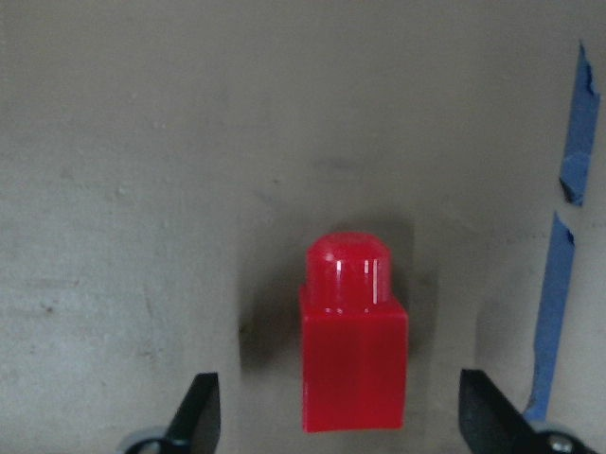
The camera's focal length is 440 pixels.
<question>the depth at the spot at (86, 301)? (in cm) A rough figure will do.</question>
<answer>Approx. 15 cm.</answer>
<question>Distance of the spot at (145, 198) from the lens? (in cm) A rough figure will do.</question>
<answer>Approx. 15 cm.</answer>
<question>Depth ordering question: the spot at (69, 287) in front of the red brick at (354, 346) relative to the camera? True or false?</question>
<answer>False.</answer>
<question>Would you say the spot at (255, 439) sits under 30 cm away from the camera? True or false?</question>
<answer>True.</answer>
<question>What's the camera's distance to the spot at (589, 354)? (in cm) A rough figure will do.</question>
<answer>Approx. 17 cm.</answer>
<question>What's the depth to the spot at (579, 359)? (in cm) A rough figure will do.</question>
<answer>Approx. 17 cm.</answer>
